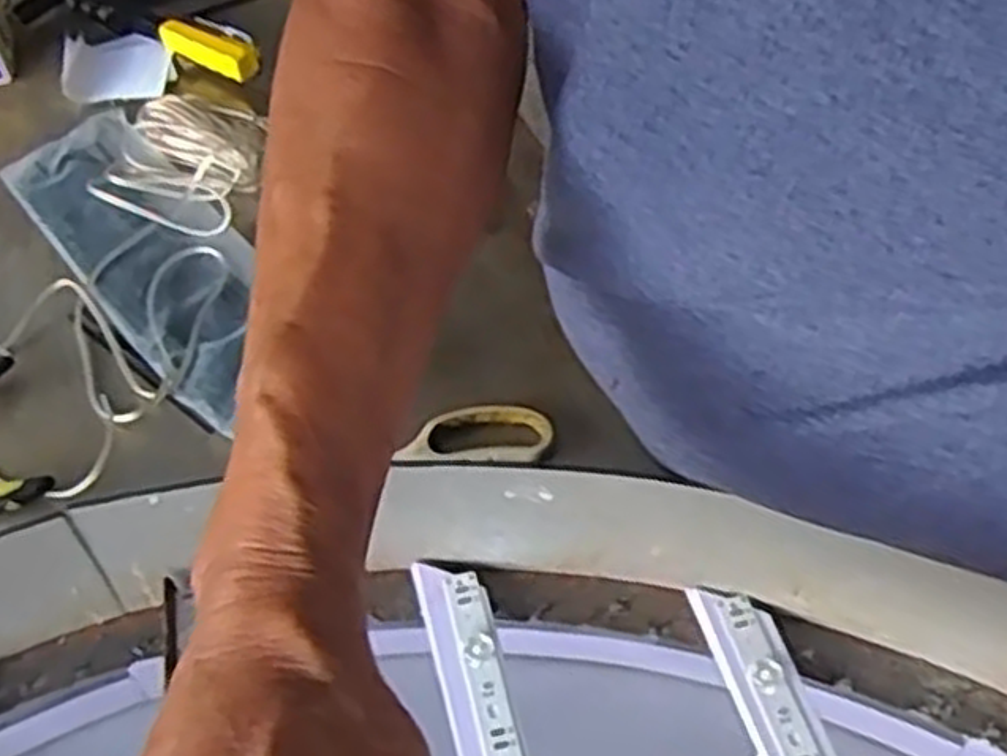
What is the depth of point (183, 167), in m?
0.729
